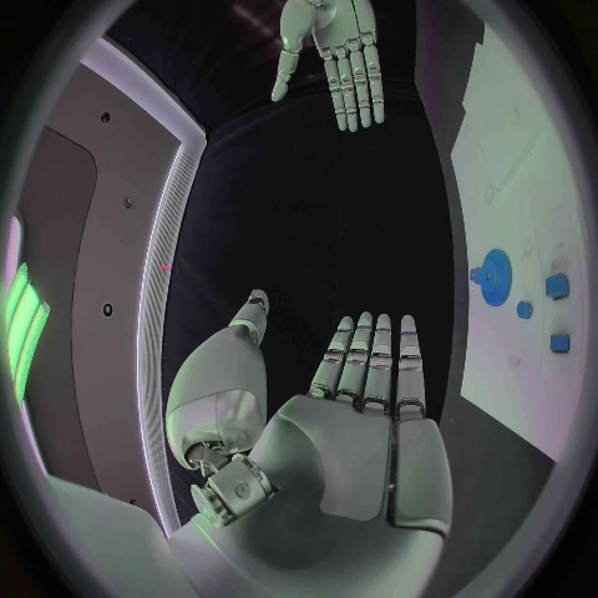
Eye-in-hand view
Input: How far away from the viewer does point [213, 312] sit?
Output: 79.5 centimeters
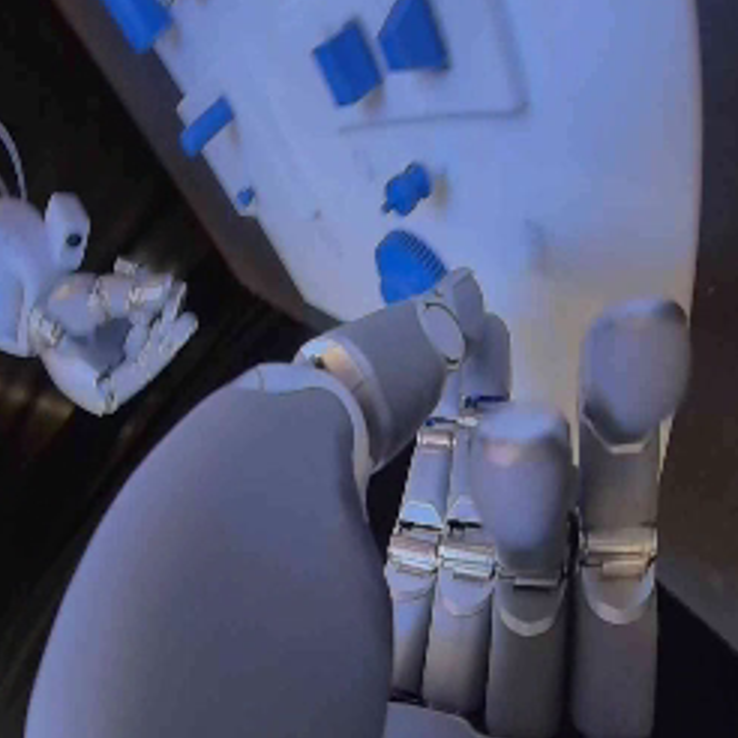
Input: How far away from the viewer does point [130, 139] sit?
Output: 99.0 centimeters
